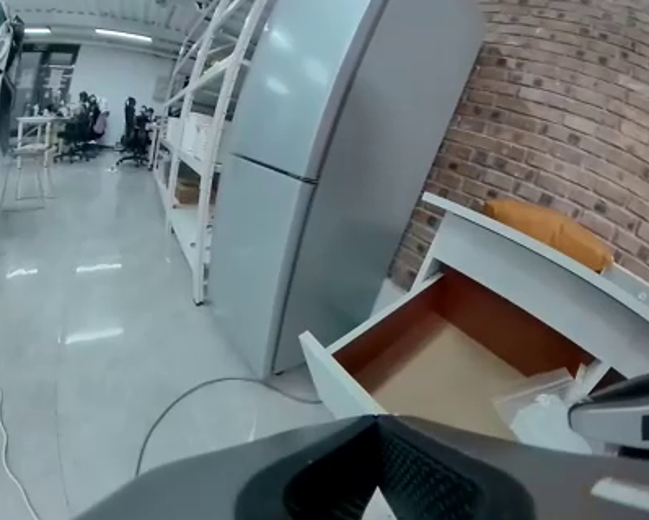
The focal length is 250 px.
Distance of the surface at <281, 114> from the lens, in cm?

59.9 centimetres

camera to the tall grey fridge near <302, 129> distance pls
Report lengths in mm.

537 millimetres

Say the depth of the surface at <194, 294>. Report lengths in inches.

44.3 inches

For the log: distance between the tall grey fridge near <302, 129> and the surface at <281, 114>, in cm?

11.5 centimetres

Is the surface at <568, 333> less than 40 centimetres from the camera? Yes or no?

yes

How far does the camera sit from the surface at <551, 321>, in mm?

234 millimetres

